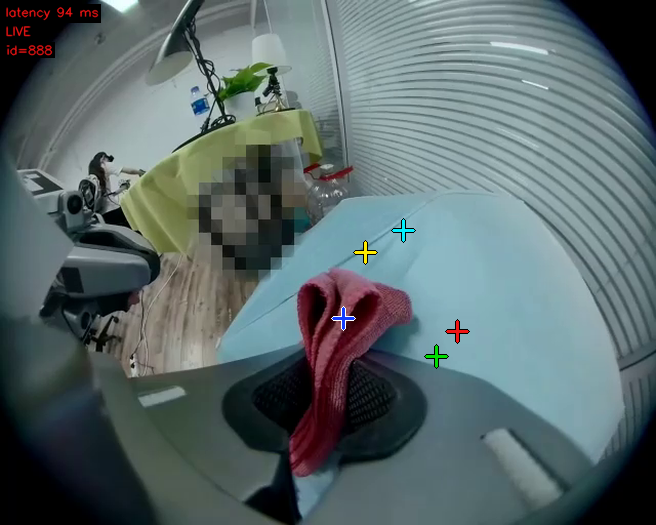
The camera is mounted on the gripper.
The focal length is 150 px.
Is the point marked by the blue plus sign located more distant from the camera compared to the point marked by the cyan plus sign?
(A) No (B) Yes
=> (A) No
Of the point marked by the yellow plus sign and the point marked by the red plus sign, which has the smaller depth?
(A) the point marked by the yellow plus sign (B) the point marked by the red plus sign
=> (B) the point marked by the red plus sign
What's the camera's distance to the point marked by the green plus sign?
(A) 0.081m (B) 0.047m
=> (A) 0.081m
